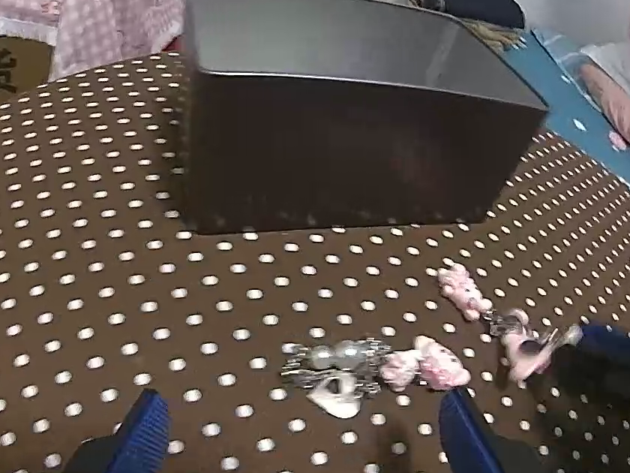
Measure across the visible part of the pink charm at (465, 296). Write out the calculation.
True span ≈ 2.4 cm
Opposite edges: (445, 269), (480, 316)
Span in pixels = √((480 - 445)² + (316 - 269)²) = 59 px
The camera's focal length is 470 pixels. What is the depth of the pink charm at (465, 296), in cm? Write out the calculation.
Depth = focal length · true span / span in pixels = 470 · 2.4 / 59 = 19.1 cm
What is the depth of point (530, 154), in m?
0.276
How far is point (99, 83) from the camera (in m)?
0.226
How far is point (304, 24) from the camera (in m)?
0.202
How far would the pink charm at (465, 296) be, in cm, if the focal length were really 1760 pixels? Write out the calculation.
Depth = focal length · true span / span in pixels = 1760 · 2.4 / 59 = 71.6 cm
